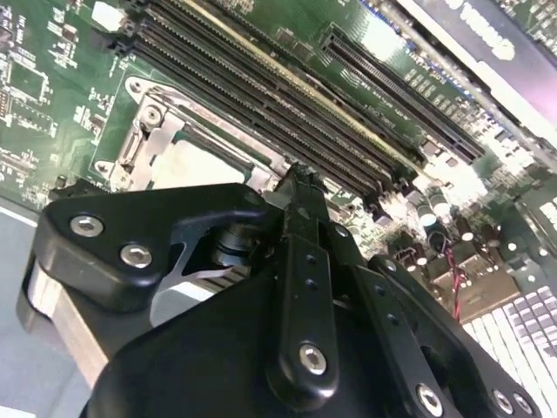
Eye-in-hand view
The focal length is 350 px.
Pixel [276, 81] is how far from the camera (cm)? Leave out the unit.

14.9

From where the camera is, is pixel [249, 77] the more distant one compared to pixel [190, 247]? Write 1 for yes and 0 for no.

1

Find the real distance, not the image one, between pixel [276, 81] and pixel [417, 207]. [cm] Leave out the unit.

10.3

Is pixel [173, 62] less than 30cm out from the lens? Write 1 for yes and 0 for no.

1

